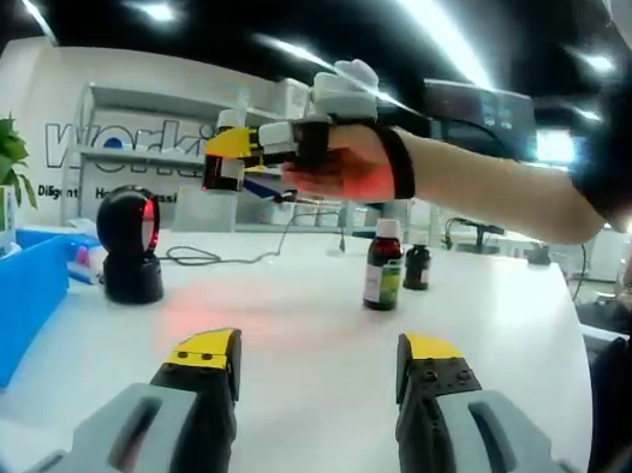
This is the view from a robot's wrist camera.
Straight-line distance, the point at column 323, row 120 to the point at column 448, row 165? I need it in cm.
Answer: I get 13.7 centimetres.
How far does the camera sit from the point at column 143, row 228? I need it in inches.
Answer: That's 10.3 inches.
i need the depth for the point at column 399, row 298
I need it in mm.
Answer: The point at column 399, row 298 sits about 399 millimetres away.
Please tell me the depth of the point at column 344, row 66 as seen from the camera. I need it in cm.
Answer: 22.6 centimetres.
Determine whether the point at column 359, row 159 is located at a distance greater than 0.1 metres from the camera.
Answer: Yes.
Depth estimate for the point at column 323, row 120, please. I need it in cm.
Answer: It's 23.3 centimetres away.
